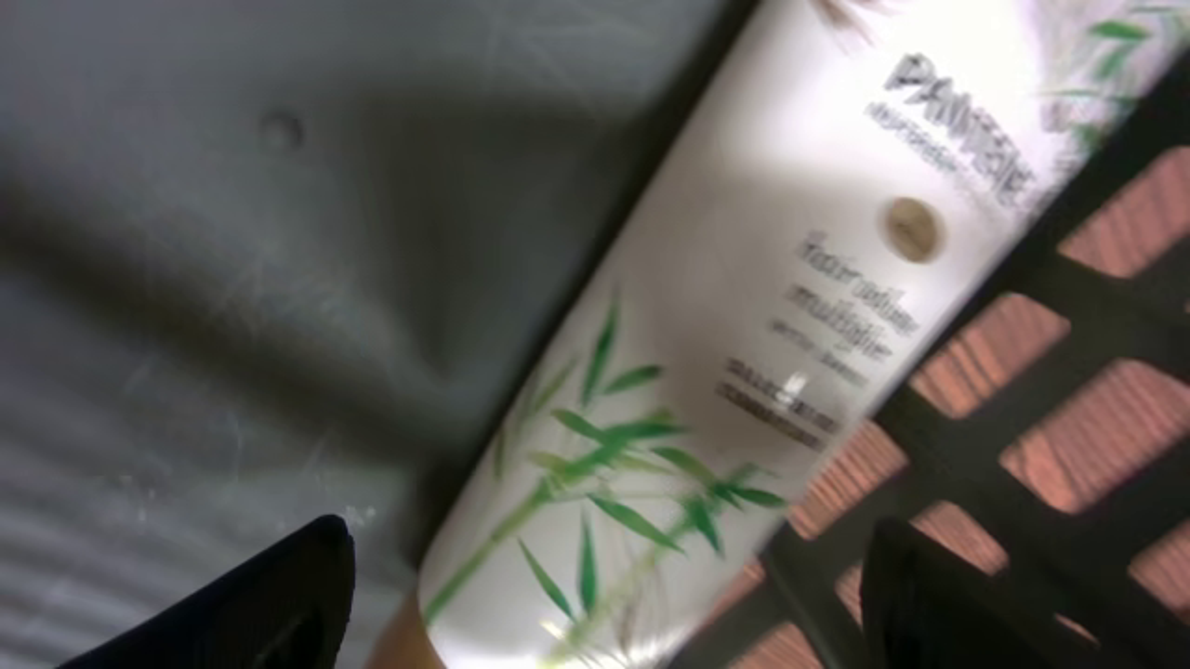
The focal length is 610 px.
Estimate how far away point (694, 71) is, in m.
0.10
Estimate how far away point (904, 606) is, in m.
0.07
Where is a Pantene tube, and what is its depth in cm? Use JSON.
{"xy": [895, 123], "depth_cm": 8.6}
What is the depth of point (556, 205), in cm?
11.2
